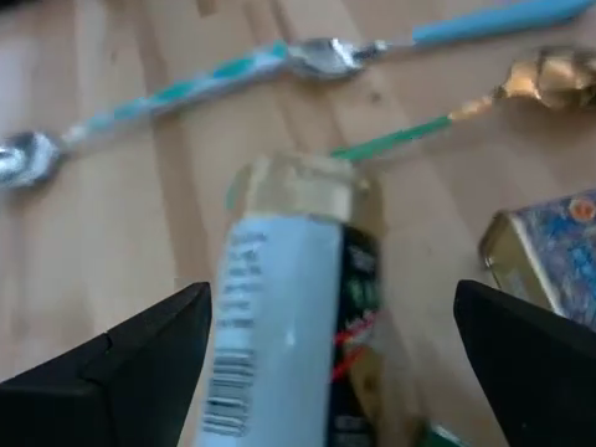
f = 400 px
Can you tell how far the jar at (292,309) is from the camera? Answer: 124mm
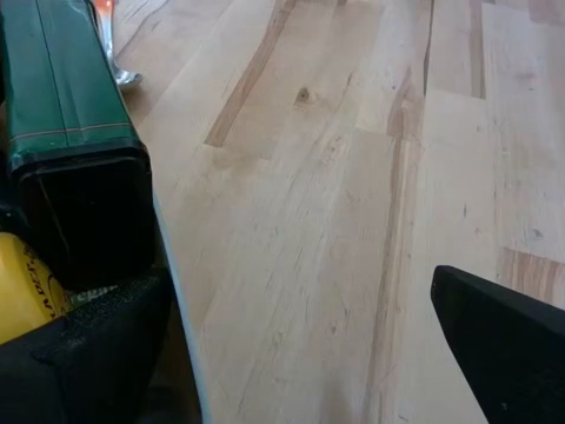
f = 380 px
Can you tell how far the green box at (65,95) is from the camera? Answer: 82mm
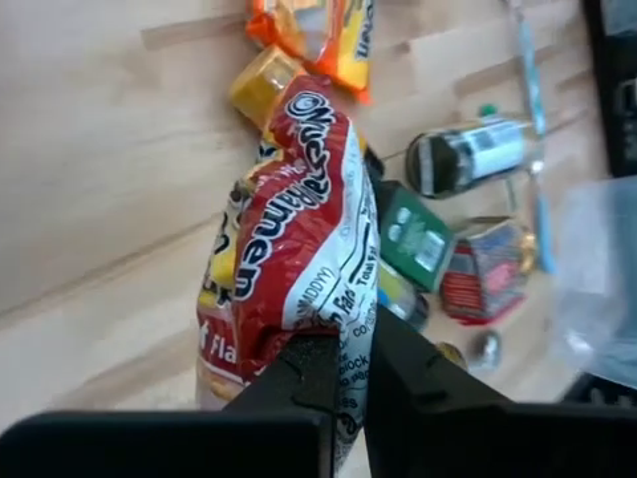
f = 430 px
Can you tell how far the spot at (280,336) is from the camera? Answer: 84mm
